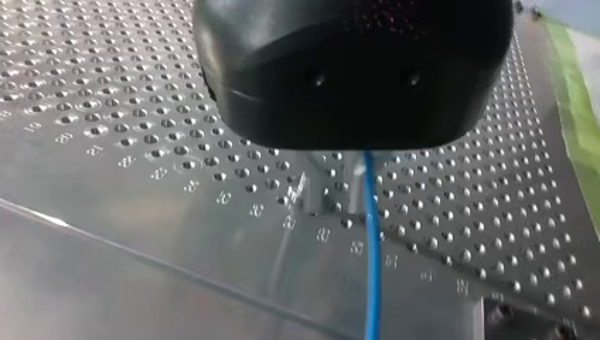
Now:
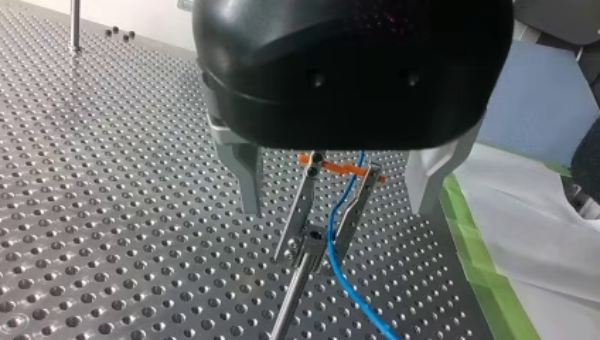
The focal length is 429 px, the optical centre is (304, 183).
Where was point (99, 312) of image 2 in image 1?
[164, 111]
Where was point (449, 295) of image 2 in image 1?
[541, 165]
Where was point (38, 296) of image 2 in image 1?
[113, 91]
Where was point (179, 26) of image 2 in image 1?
out of view
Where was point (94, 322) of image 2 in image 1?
[158, 116]
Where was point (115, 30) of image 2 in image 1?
out of view
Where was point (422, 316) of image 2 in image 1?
[502, 176]
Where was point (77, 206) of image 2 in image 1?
[159, 33]
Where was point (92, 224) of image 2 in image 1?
[171, 48]
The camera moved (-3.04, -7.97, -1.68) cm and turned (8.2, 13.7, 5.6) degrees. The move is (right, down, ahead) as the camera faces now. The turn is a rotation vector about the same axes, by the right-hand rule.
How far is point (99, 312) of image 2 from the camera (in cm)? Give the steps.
Match in image 1: (164, 111)
Lens distortion: small
Corrected for the turn = (164, 111) rotated by (-8.2, -13.7, -5.6) degrees = (37, 189)
Shift in y = 189 - 312 = -123 px
Pixels from centre = 189 - 183 = 6 px
Depth = (focal length * move down - pixels from centre * move ahead) / shift = (429 * (-7.97) - 6 * (-1.68)) / (-123) = (-3419.13 - (-10.08)) / (-123) = -3409.05 / (-123) = 27.7 cm
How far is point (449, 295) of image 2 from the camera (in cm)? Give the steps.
Match in image 1: (541, 165)
Lens distortion: small
Corrected for the turn = (541, 165) rotated by (-8.2, -13.7, -5.6) degrees = (421, 209)
Shift in y = 209 - 295 = -86 px
Pixels from centre = 209 - 183 = 26 px
Depth = (focal length * move down - pixels from centre * move ahead) / shift = (429 * (-7.97) - 26 * (-1.68)) / (-86) = (-3419.13 - (-43.68)) / (-86) = -3375.45 / (-86) = 39.2 cm
